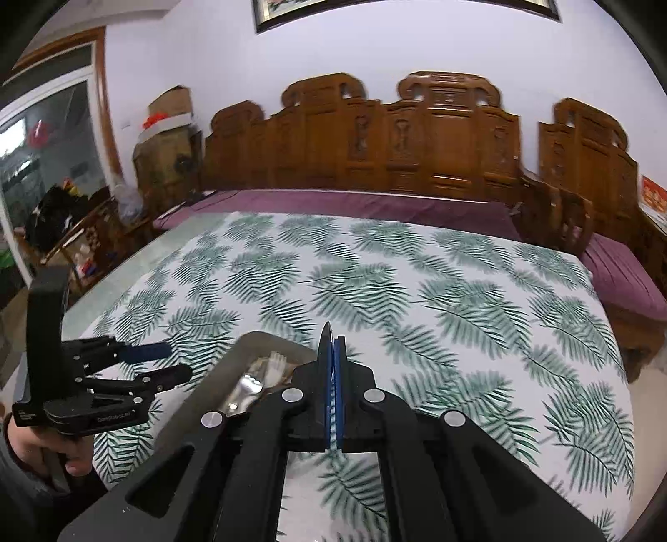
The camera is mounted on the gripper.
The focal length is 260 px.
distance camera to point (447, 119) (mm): 960
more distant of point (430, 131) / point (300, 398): point (430, 131)
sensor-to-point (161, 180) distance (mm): 1533
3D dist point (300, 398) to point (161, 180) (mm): 2103
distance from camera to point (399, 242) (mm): 570
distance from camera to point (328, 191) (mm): 1306
